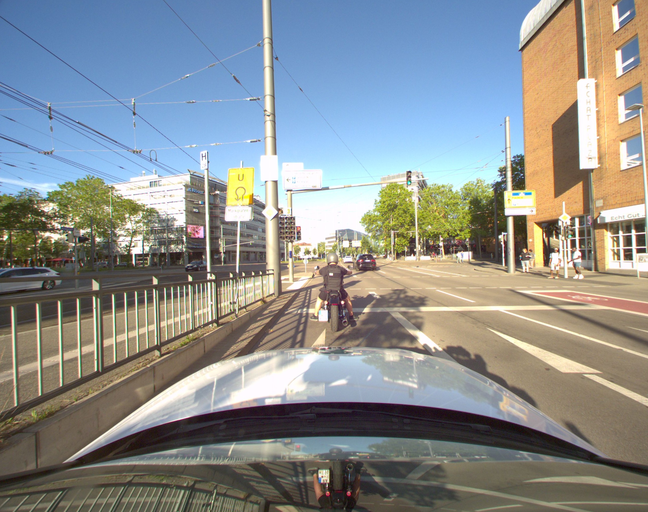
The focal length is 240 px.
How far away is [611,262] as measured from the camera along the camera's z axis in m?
15.3

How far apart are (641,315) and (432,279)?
920 cm

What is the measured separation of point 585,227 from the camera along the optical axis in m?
16.9

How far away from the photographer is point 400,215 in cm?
6024

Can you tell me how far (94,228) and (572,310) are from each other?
231ft

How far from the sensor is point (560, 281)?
12.9 m

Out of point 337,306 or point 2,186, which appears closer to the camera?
point 337,306

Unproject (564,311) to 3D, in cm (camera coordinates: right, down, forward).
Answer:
(619, 146, 636)

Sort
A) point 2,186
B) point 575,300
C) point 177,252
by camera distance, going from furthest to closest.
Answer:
1. point 177,252
2. point 2,186
3. point 575,300

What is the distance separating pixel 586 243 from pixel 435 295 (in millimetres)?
21477

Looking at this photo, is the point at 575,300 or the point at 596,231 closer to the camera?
the point at 575,300

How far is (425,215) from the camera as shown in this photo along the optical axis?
6133 cm

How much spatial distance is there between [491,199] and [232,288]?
6614 cm

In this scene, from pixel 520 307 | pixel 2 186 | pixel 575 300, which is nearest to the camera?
pixel 520 307

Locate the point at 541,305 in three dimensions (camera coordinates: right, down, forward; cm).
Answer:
(624, 147, 711)

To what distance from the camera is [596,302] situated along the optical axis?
7364 mm

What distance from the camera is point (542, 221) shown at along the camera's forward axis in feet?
68.1

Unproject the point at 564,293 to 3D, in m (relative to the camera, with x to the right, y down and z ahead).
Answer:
(8.91, 1.44, 9.15)

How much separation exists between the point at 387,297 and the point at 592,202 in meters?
17.7

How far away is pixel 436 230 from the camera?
5908cm

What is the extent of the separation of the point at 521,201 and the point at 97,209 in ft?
230

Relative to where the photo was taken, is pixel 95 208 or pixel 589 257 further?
pixel 95 208

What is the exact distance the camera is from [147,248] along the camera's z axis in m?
67.8
